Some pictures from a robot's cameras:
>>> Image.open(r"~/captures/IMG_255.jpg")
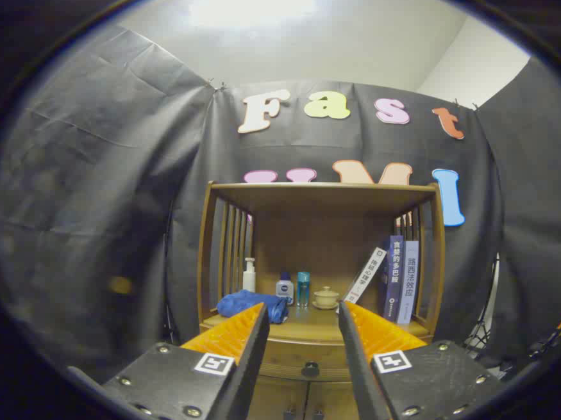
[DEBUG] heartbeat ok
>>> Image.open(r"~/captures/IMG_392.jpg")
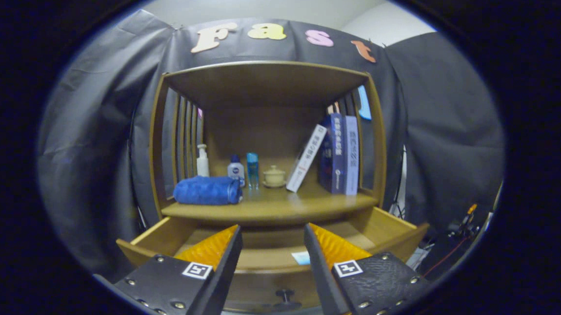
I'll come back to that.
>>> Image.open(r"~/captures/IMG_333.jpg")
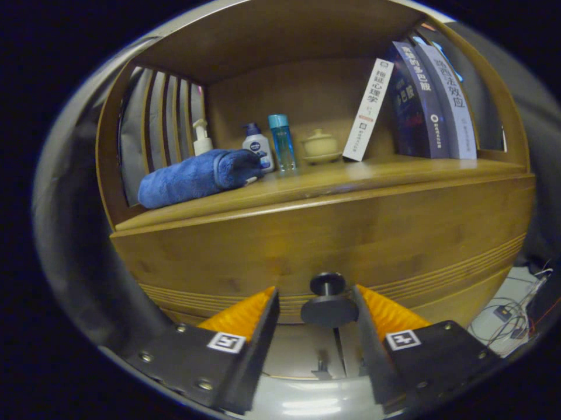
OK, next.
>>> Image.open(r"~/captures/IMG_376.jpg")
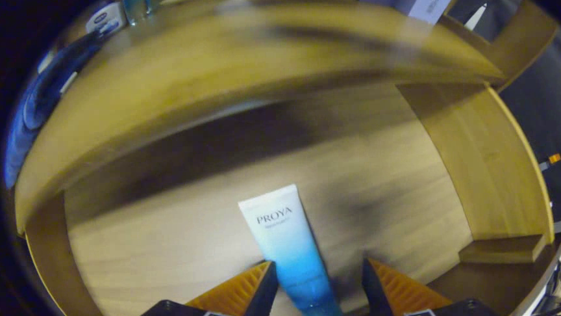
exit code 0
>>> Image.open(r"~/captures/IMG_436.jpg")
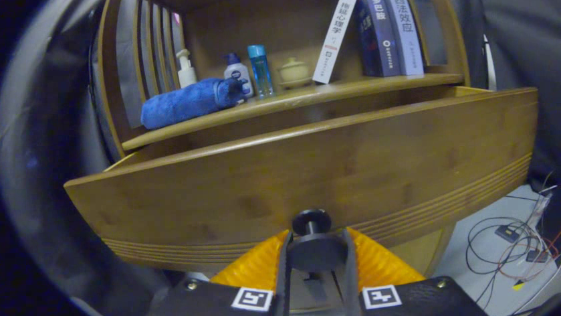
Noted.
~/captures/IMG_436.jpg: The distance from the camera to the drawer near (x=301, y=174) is 13.4 centimetres.
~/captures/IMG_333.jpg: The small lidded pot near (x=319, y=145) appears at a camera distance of 33.9 centimetres.
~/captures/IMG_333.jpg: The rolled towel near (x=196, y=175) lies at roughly 20.6 centimetres from the camera.
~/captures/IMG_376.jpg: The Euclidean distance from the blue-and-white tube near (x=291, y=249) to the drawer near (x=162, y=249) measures 12.7 centimetres.
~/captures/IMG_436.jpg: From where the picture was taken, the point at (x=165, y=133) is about 27.7 centimetres away.
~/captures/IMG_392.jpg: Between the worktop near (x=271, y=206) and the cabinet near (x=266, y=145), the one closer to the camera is the worktop.
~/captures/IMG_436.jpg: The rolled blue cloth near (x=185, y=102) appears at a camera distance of 30.5 centimetres.
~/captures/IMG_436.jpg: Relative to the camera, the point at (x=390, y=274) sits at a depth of 8.0 centimetres.
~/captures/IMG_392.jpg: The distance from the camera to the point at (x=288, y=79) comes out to 39.7 centimetres.
